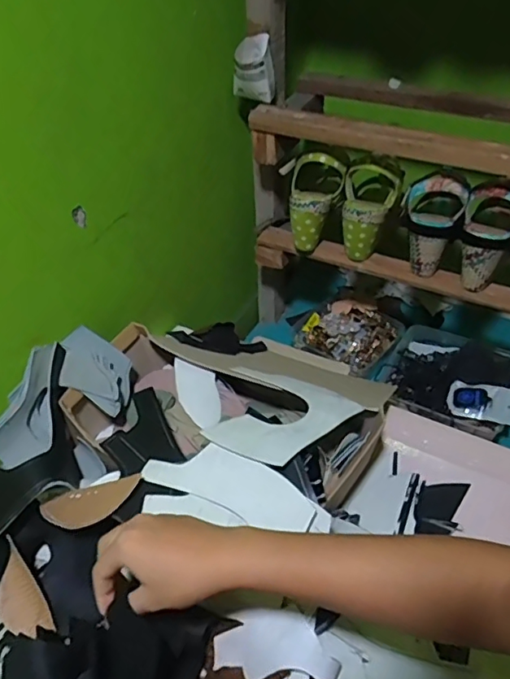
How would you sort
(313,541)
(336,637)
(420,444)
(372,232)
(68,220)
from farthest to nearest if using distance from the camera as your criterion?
(372,232) → (420,444) → (68,220) → (336,637) → (313,541)

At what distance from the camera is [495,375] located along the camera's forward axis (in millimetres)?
885

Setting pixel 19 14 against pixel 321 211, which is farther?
pixel 321 211

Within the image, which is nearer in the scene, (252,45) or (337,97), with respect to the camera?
(252,45)

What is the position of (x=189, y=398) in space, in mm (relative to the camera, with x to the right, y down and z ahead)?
(-83, 75, 690)

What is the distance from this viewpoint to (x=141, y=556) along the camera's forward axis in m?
0.392

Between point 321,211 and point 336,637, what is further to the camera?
point 321,211

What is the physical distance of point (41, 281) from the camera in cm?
60.7

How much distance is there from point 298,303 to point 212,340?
15.77 inches

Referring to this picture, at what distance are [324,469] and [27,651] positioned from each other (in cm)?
30.5

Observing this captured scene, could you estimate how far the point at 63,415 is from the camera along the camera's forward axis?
2.143 feet

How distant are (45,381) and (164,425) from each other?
0.494 ft

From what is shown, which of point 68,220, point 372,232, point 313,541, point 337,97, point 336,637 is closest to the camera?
point 313,541

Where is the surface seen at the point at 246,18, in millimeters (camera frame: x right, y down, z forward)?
(-13, -449, 756)

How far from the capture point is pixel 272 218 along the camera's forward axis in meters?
0.957

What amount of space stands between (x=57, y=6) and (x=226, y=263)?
0.501 metres

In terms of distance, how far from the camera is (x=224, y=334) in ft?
2.709

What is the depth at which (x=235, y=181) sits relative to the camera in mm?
908

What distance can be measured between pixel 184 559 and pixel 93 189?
0.456 metres

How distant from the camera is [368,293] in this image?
46.32 inches

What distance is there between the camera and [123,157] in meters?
0.689

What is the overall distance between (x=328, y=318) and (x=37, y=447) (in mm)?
570

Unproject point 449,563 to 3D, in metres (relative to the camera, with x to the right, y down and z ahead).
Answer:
(0.134, 0.154, 0.371)
